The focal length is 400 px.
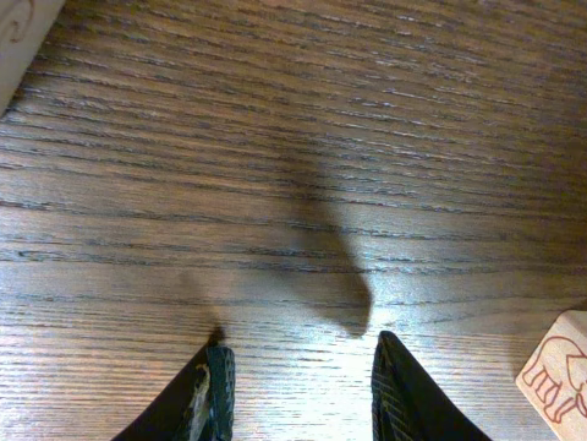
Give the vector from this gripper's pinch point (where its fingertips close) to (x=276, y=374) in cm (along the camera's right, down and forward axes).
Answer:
(-0.2, 0.6, 0.9)

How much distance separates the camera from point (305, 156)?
0.251 ft

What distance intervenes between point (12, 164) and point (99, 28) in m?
0.028

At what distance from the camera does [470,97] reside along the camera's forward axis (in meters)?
0.077

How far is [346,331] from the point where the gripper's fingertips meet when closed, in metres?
0.018

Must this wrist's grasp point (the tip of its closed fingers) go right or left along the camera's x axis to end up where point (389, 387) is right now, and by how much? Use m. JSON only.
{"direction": "right", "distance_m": 0.019}

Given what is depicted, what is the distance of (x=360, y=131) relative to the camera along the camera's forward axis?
0.250 ft

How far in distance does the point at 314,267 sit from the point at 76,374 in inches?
2.41

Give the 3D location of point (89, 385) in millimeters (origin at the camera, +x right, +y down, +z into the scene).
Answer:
(-49, 40, 94)

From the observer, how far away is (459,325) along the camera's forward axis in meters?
0.108

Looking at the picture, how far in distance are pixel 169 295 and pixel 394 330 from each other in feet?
0.189

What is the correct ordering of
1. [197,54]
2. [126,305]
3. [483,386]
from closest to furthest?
[197,54], [126,305], [483,386]

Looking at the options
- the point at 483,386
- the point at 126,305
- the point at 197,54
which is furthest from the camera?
the point at 483,386

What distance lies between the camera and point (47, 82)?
0.063 meters

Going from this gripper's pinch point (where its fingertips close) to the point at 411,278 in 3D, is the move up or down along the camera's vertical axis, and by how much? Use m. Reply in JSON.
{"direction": "up", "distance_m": 0.020}

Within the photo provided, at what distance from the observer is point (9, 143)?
0.066 m

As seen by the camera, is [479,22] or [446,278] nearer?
[479,22]

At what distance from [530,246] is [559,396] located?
0.151 ft

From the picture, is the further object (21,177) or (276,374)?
(276,374)

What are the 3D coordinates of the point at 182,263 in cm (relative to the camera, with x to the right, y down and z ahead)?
(-2.3, 0.9, 8.3)

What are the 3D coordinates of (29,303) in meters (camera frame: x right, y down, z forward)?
(-0.055, 0.017, 0.081)

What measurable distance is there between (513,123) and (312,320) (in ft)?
0.203

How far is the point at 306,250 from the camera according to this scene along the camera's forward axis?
3.42 inches

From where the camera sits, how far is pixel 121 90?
0.214 ft

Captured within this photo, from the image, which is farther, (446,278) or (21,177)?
(446,278)

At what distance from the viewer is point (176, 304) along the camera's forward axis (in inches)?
3.44
